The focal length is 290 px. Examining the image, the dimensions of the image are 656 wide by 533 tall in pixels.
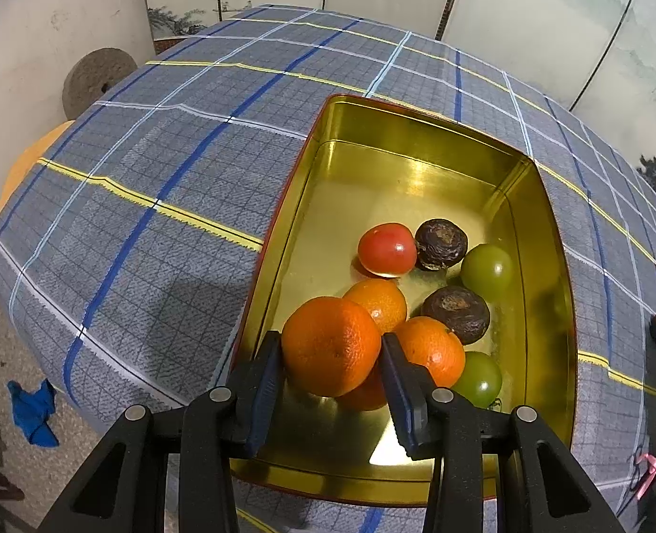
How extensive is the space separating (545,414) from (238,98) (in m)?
0.366

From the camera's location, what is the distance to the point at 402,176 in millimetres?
218

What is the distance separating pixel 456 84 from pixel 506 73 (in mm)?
242

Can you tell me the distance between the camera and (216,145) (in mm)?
218

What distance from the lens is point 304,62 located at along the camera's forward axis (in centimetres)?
30.1

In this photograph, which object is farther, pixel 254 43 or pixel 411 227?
pixel 254 43

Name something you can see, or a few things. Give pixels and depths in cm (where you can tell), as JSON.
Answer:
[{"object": "blue cloth", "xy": [34, 408]}, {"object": "round stone disc", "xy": [90, 80]}, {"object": "gold tin", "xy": [423, 142], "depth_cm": 20.8}, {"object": "red tomato", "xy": [385, 248], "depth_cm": 15.7}]

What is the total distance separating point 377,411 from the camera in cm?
14.2

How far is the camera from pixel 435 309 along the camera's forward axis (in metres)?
0.149

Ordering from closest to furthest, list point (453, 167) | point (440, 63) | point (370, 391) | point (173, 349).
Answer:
point (370, 391)
point (173, 349)
point (453, 167)
point (440, 63)

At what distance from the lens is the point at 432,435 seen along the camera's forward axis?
0.065m

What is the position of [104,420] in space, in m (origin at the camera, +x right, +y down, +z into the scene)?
(-0.133, 0.093, 0.117)

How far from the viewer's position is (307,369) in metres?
0.097

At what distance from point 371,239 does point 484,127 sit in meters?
0.246

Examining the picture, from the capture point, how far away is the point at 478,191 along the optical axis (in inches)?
8.79

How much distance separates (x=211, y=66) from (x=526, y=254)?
0.403 metres

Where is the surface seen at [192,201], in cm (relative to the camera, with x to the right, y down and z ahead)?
(-9.7, -4.6, 19.0)

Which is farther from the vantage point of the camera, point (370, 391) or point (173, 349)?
point (173, 349)
